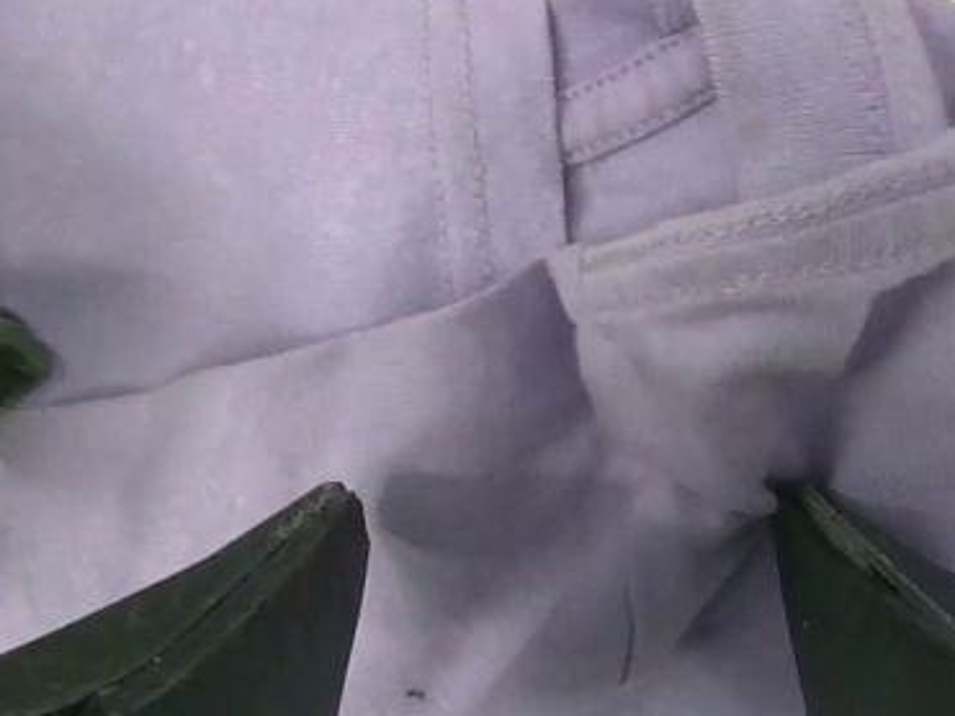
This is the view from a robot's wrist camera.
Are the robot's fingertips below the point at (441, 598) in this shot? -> no
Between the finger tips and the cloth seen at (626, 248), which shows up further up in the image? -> the cloth seen at (626, 248)
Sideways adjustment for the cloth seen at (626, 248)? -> 8 mm right
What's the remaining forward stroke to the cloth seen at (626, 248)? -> 12 mm
